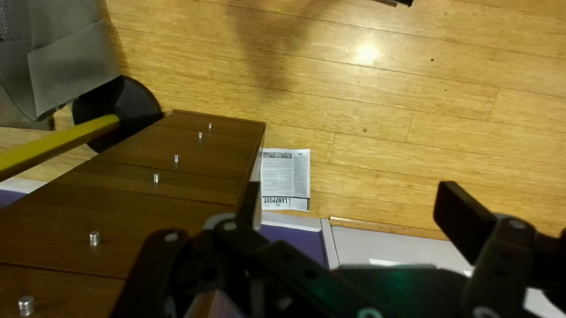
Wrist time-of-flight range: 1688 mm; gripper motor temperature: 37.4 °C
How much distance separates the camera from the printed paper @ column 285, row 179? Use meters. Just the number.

1.40

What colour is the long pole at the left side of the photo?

The pole is yellow.

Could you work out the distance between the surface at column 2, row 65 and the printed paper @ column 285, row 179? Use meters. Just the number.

1.08

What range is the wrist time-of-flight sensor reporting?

1688 mm

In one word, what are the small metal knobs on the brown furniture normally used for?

Pulling

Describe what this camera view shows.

The view looks down at a light wooden plank floor, with a brown piece of furniture with small metal knobs on the left. A sheet covered in print lies on the floor beside it, and a yellow pole runs in from the left edge toward a dark object. Black gripper parts fill much of the bottom of the view.

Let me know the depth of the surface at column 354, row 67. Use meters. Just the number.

1.26

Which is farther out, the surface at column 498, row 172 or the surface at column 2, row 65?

surface at column 498, row 172

